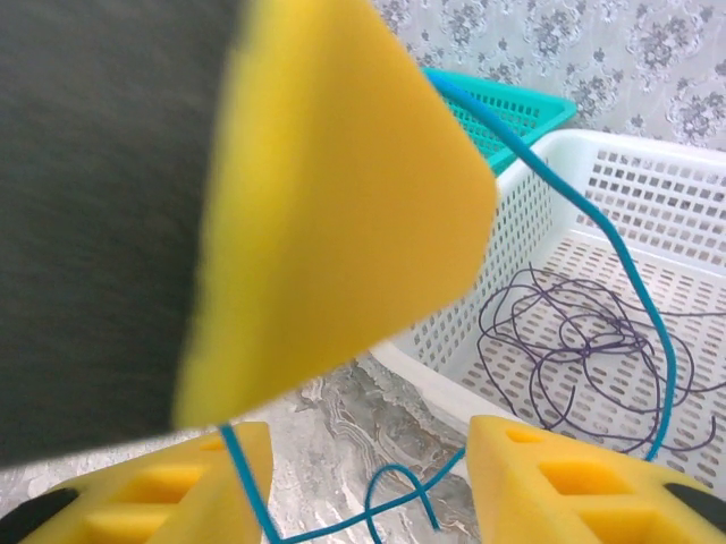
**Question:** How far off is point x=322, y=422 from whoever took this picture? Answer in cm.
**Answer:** 34.4cm.

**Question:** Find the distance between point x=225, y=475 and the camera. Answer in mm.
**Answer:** 68mm.

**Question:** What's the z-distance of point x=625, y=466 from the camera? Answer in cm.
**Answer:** 6.8cm.

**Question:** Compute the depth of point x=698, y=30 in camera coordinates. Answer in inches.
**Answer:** 16.9in.

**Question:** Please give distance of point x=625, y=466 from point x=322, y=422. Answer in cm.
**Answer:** 29.8cm.

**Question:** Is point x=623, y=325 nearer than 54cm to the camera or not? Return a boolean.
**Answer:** True

